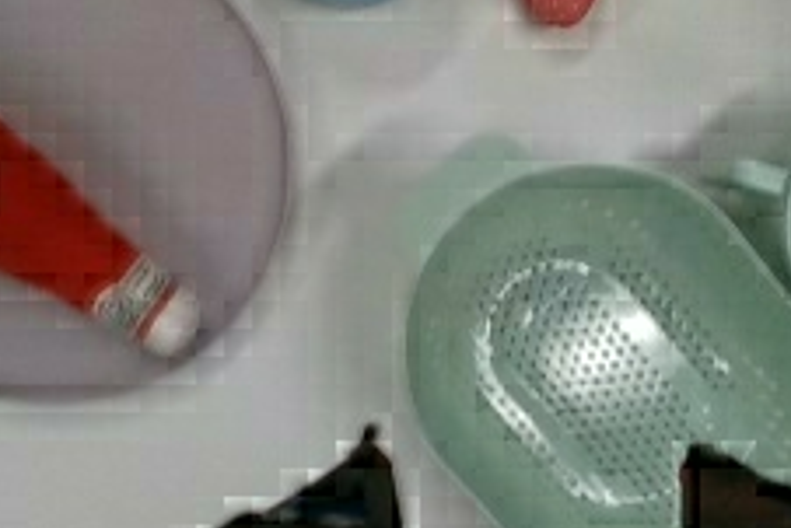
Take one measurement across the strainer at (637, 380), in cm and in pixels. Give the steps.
Real span ≈ 17.3 cm
Opposite edges: (490, 511), (766, 268)
Apparent span = √((766 - 490)² + (511 - 268)²) = 368 px
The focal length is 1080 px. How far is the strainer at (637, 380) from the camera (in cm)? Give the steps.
Depth = focal length × real span / apparent span = 1080 × 17.3 / 368 = 50.8 cm
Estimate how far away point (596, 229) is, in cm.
52.9
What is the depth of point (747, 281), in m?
0.510
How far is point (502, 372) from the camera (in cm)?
54.1
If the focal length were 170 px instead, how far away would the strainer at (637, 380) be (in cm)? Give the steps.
Depth = focal length × real span / apparent span = 170 × 17.3 / 368 = 8.0 cm
